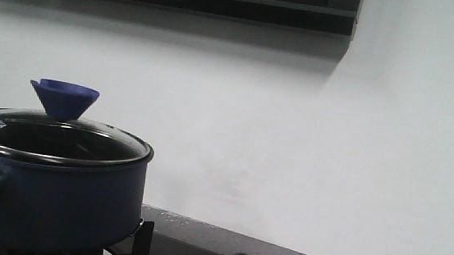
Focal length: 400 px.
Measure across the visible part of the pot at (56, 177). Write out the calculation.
True span ~ 15.0 cm
Edge pixels: (59, 82), (59, 253)
Span in pixels = 253 - 82 = 171 px
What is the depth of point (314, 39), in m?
0.54
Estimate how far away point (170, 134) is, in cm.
63.1
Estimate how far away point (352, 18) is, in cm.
45.2
